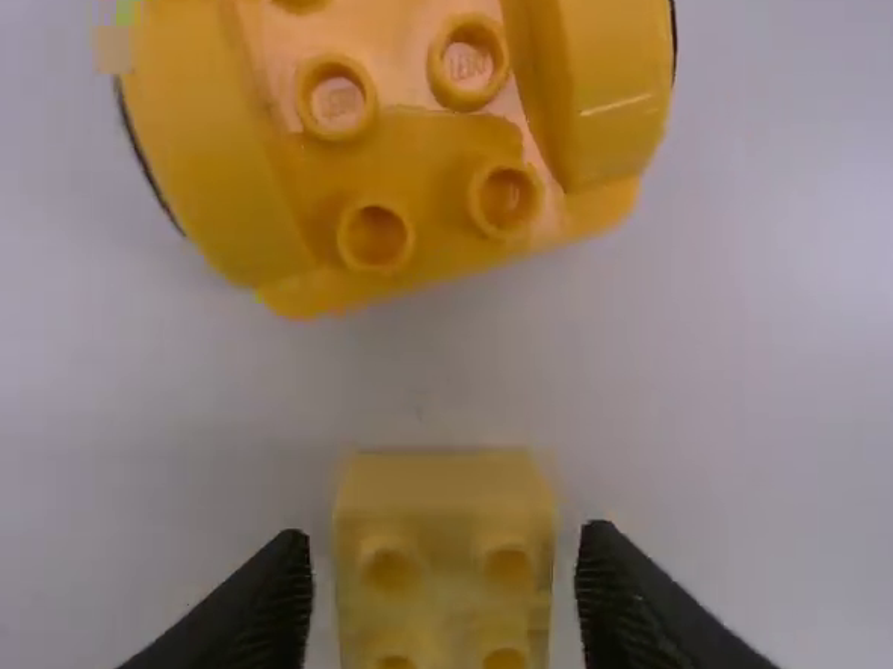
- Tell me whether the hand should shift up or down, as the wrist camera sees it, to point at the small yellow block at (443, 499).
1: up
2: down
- 1: up
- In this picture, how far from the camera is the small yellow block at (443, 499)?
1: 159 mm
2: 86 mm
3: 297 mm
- 2: 86 mm
